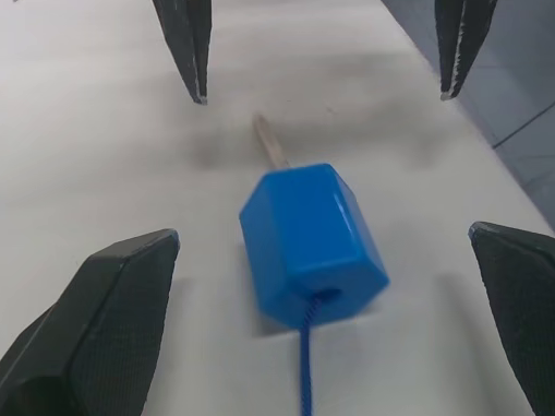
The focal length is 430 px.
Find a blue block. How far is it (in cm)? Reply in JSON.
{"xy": [310, 245], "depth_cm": 9.4}
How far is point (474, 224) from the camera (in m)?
0.10
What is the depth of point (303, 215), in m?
0.10
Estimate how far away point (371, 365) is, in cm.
9.9
